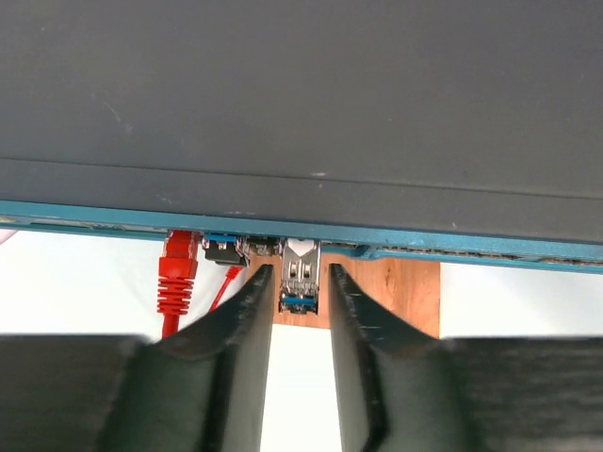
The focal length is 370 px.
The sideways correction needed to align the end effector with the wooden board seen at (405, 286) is 0.114 m to the right.
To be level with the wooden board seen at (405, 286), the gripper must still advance 0.128 m.
